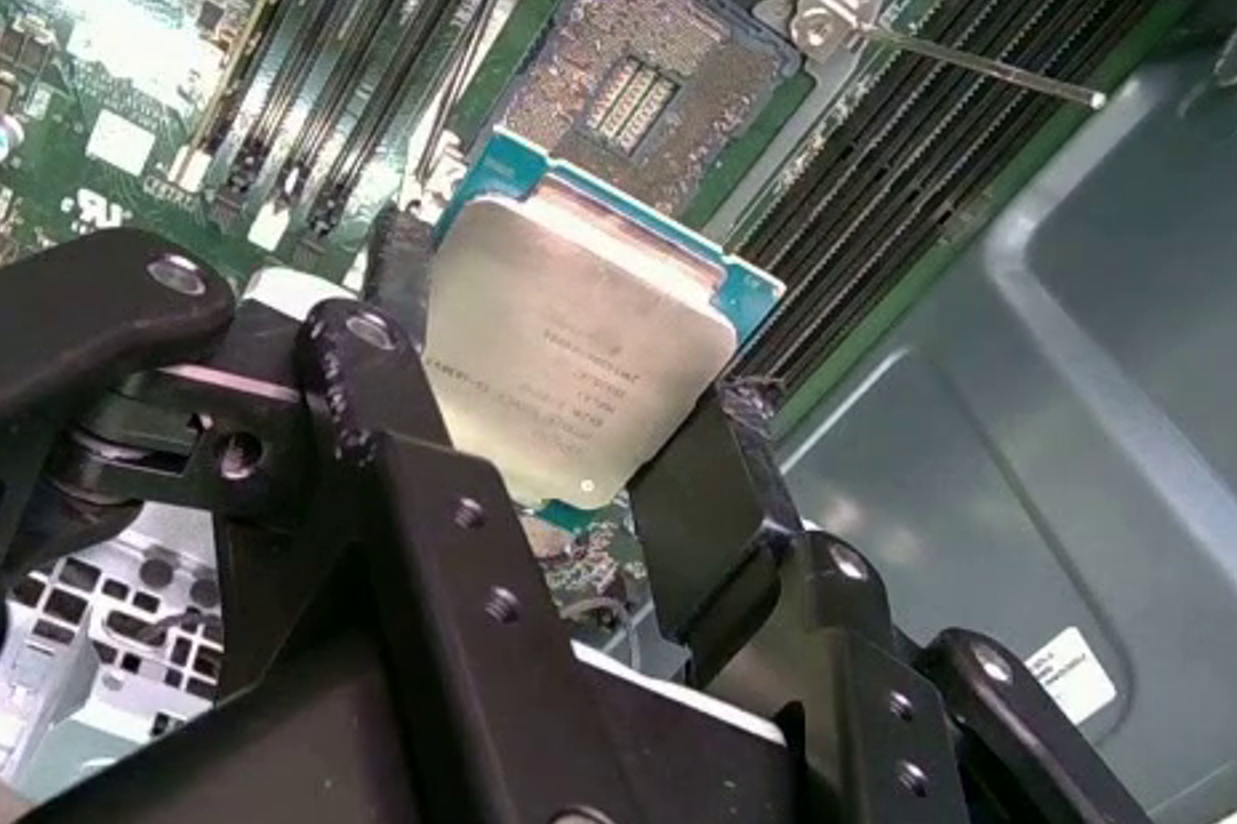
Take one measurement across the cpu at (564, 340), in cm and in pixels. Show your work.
True span ~ 4.2 cm
Edges: (430, 263), (689, 411)
Span in pixels = sqrt((689 - 430)**2 + (411 - 263)**2) = 298 px
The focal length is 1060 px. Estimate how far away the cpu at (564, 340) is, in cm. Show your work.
Depth = focal length * true span / span in pixels = 1060 * 4.2 / 298 = 14.9 cm
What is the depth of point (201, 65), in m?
0.233
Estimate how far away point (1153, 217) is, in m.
0.216
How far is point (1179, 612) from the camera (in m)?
0.170
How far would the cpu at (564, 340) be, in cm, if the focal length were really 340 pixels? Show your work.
Depth = focal length * true span / span in pixels = 340 * 4.2 / 298 = 4.8 cm
